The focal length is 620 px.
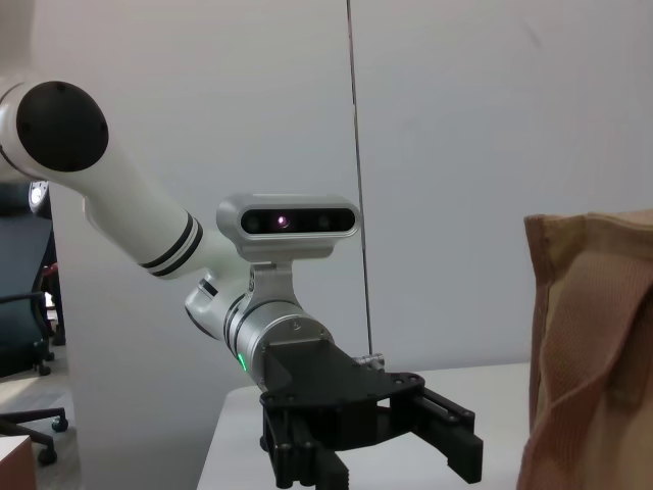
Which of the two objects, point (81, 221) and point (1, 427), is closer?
point (81, 221)

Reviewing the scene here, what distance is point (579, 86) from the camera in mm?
813

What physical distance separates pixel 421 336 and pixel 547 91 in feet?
1.198

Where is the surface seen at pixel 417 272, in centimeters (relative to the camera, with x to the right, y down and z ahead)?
(11.5, 3.5, 84.1)

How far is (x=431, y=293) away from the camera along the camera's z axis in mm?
847

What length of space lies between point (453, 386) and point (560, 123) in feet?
1.228

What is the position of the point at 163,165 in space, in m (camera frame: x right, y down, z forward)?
(-0.222, -0.106, 0.812)

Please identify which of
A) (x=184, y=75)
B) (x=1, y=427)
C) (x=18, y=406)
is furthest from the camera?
(x=18, y=406)

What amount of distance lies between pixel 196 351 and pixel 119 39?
1.379ft

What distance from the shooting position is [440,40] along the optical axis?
0.802 m

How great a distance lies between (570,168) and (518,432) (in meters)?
0.357

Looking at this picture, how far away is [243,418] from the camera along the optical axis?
0.769 meters

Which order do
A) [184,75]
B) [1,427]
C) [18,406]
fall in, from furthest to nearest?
[18,406] > [1,427] > [184,75]

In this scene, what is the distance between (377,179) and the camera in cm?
82.3

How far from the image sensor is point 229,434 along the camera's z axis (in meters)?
0.729

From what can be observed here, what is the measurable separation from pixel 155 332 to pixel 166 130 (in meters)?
0.272

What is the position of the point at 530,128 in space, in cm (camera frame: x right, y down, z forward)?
(25.9, -15.6, 81.9)

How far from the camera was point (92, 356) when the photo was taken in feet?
2.782

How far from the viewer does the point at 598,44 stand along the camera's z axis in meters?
0.807

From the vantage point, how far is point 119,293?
83.7cm

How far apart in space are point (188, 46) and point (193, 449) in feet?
1.787

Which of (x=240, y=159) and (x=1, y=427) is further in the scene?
(x=1, y=427)

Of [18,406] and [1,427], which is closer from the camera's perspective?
[1,427]
